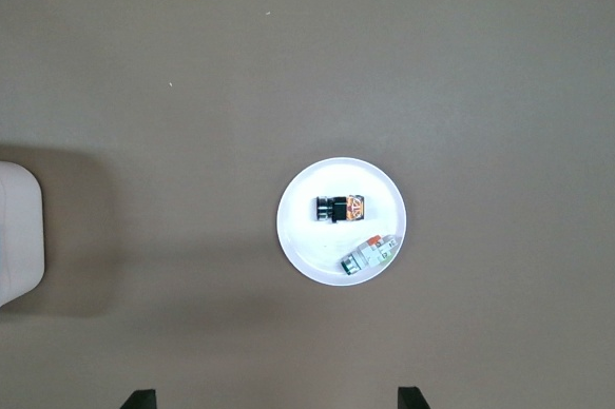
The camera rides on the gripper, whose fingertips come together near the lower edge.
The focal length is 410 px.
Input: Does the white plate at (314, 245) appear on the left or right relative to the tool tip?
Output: right
